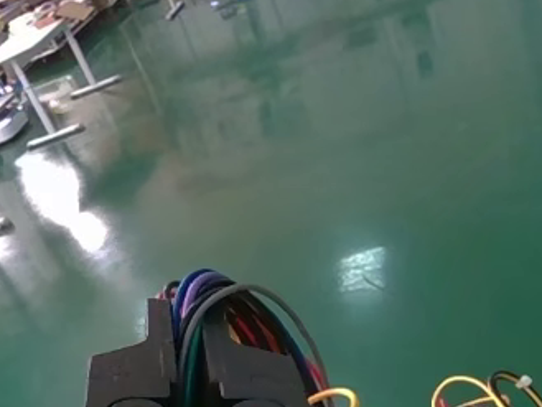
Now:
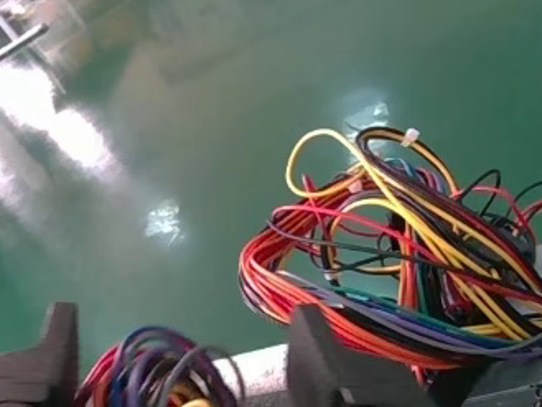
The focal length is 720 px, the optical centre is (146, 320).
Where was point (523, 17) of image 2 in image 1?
[533, 209]
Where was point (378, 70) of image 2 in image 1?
[394, 230]
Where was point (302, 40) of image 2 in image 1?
[326, 189]
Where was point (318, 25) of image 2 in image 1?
[343, 178]
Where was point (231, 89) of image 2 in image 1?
[254, 221]
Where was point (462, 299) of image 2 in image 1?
out of view
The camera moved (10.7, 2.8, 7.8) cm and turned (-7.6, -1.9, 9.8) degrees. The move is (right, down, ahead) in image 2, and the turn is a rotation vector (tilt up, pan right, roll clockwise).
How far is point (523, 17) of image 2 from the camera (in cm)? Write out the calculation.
Match in image 1: (533, 209)
Lens distortion: small
With the camera's turn undone = (533, 209) rotated by (7.6, 1.9, -9.8) degrees = (545, 35)
Shift in x = 545 - 523 = 22 px
Pixels from centre = 545 - 146 = 399 px
Depth = (focal length · move right - pixels from centre · move ahead) / shift = (720 · 10.7 - 399 · 7.8) / 22 = (7704 - 3112.2) / 22 = 4591.8 / 22 = 208.7 cm
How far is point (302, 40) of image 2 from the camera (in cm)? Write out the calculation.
Match in image 1: (326, 189)
Lens distortion: small
With the camera's turn undone = (326, 189) rotated by (7.6, 1.9, -9.8) degrees = (324, 53)
Shift in x = 324 - 302 = 22 px
Pixels from centre = 324 - 146 = 178 px
Depth = (focal length · move right - pixels from centre · move ahead) / shift = (720 · 10.7 - 178 · 7.8) / 22 = (7704 - 1388.4) / 22 = 6315.6 / 22 = 287.1 cm
